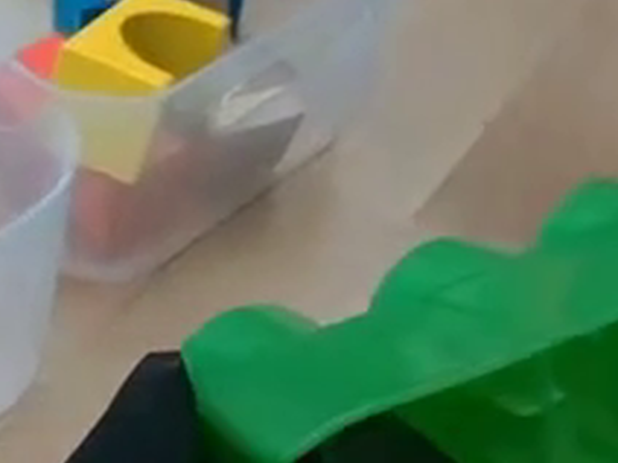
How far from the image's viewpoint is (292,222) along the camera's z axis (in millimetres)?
303

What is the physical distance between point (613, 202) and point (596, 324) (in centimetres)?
3.2

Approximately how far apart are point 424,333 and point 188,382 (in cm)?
2.5

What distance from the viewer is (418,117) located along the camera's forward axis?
346 millimetres

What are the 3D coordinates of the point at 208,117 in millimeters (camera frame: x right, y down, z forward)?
(-26, -29, 239)

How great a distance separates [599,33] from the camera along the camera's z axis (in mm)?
395

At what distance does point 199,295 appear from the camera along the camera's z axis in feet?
0.909

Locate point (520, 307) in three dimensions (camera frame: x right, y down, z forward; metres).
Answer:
(0.021, 0.008, 0.106)

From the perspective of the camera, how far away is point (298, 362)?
0.096 m

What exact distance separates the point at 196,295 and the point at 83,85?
73mm

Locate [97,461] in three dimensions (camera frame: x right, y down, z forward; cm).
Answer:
(-1.7, 1.9, 7.5)

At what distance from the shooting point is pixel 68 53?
0.237 metres

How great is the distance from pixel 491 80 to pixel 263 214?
4.45 inches

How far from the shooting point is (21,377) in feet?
0.809

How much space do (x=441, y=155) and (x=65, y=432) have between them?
0.532ft

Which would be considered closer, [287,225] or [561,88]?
[287,225]

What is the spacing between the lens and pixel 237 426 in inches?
3.47

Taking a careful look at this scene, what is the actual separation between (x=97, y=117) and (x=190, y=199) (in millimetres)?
60

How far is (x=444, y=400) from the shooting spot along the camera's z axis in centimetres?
9.3
